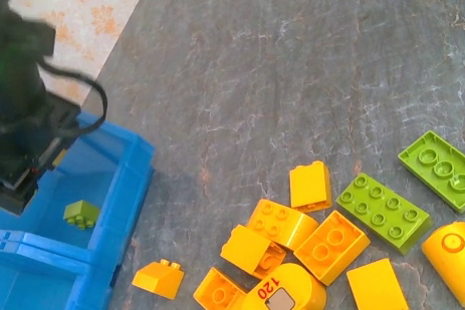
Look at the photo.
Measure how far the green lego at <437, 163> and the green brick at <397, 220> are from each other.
5.5 centimeters.
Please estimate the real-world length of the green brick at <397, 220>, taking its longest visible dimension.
6.5 centimeters.
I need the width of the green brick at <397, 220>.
3.2 centimeters.
